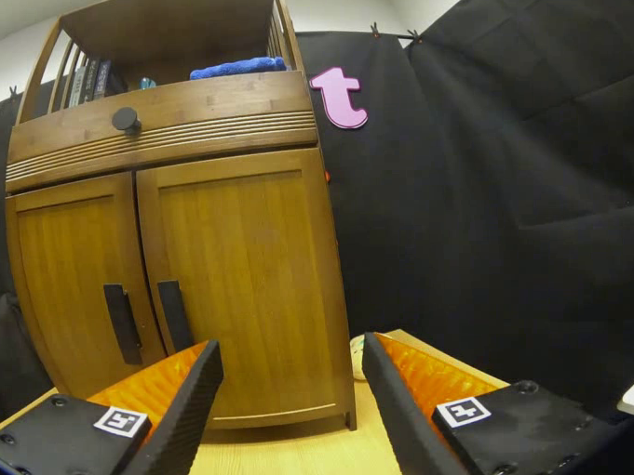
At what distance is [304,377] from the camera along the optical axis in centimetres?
43.9

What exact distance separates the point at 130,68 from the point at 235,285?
2.730 ft

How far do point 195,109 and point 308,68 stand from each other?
74.4 centimetres

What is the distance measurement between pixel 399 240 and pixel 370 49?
0.884 metres

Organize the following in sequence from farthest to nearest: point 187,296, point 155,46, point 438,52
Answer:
point 438,52
point 155,46
point 187,296

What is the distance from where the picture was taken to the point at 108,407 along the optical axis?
6.4 centimetres

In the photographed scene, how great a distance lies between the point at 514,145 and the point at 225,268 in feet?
3.111

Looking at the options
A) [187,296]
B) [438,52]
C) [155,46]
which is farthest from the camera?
[438,52]

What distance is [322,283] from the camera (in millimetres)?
422

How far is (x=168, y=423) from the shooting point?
69mm

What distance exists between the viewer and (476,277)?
0.981m

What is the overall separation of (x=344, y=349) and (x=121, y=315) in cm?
33.9

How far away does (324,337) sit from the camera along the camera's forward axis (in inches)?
17.04

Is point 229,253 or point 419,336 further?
point 419,336

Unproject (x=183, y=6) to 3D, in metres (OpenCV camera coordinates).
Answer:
(-0.301, -0.630, 0.446)

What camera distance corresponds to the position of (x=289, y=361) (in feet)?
1.405

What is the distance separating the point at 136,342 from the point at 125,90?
0.761 metres

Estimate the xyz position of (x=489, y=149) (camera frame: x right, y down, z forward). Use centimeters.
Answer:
(61.0, -32.8, 86.5)

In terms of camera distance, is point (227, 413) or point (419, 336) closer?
point (227, 413)

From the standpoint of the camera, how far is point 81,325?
13.58 inches

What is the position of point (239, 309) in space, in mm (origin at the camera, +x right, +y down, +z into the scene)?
(-108, 118, 403)

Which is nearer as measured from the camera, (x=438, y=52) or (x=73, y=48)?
(x=73, y=48)

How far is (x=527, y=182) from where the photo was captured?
29.88 inches
